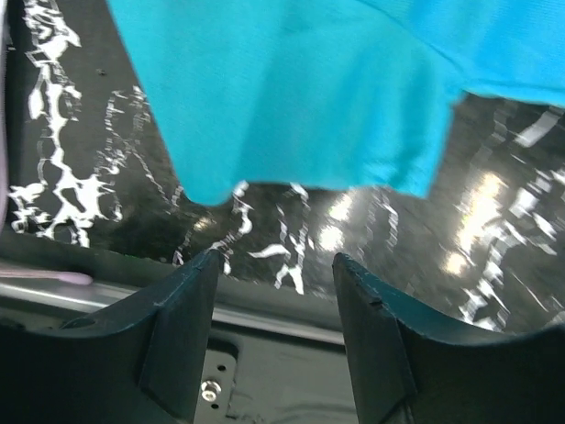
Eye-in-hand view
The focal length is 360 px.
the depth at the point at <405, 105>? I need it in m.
0.161 m.
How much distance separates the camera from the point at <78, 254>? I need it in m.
0.239 m.
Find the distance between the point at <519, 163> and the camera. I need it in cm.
18.8 cm.
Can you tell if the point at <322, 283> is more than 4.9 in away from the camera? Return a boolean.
True
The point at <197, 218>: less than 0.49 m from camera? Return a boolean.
True
